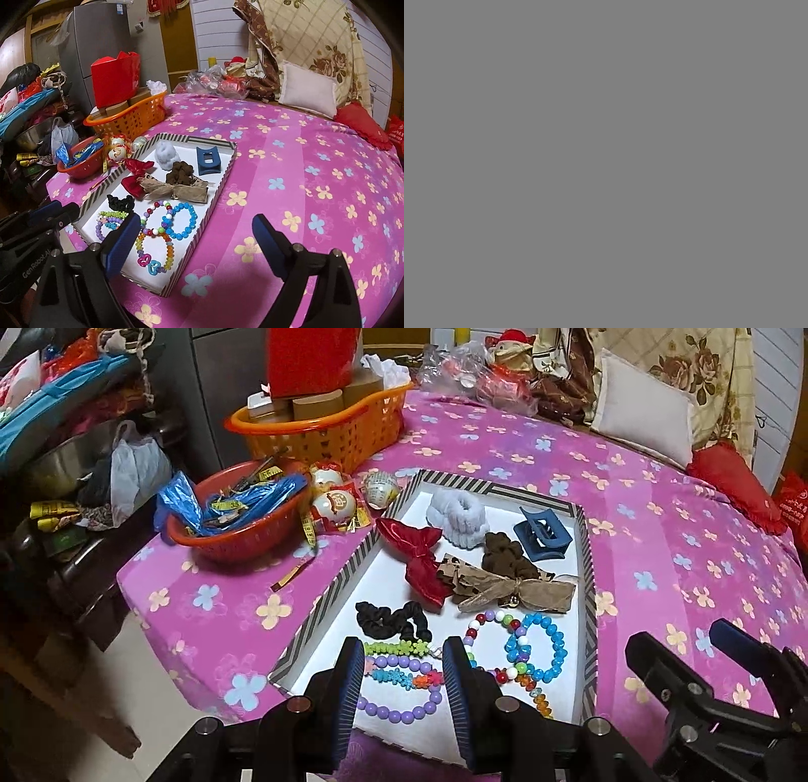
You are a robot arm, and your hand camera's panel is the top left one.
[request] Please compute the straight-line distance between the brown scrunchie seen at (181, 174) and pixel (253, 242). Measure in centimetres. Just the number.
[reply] 18.2
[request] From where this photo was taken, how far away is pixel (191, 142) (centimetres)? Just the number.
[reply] 39.2
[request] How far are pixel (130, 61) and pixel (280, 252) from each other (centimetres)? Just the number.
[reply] 56.7
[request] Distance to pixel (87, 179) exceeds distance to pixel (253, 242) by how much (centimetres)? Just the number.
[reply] 16.1
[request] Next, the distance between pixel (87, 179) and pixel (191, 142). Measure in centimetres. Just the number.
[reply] 31.4
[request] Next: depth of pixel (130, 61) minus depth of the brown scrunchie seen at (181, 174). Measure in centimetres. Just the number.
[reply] 7.2
